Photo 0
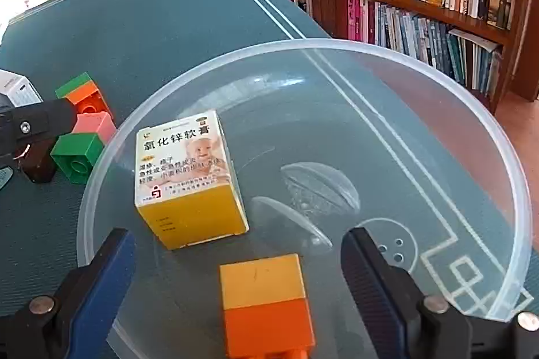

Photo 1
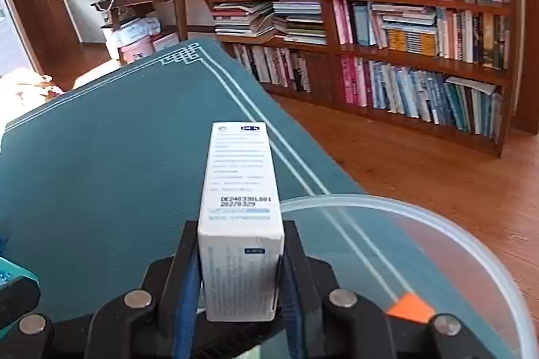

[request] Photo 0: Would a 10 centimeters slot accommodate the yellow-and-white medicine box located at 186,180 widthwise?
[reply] Yes
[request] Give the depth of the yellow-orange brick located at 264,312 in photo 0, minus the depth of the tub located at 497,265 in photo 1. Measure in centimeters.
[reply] -2.5 centimeters
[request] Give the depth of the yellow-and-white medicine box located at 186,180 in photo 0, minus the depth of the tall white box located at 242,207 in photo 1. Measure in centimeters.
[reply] 4.1 centimeters
